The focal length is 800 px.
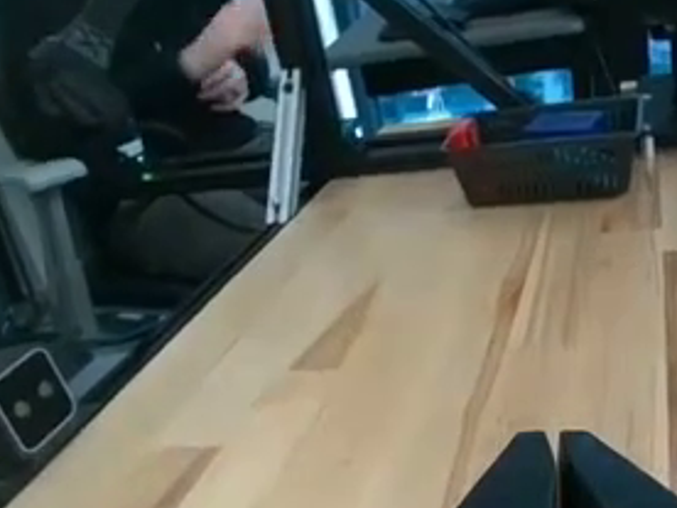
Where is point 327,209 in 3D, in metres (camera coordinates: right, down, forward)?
(-0.007, -0.038, 0.723)

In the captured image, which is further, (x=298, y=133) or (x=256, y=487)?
(x=298, y=133)

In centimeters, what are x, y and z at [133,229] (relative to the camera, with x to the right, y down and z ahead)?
(-34.2, -3.8, 146.2)

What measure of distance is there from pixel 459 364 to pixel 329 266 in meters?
0.193

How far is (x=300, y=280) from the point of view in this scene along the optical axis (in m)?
0.589

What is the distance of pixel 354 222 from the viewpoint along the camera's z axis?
2.212 ft

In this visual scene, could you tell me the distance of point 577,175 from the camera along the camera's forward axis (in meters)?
0.596

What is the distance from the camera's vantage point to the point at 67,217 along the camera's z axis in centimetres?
151.8

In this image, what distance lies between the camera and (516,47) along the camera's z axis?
1012 millimetres

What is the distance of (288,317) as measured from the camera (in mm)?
538

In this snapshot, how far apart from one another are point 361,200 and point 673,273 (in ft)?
1.059

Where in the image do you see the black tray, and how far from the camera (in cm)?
[543, 158], 60.0 cm

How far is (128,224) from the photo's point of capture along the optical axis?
1.476m

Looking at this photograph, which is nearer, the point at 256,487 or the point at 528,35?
the point at 256,487

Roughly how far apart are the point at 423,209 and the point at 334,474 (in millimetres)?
340

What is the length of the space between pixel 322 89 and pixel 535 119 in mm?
213

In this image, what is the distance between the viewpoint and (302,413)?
0.425 meters
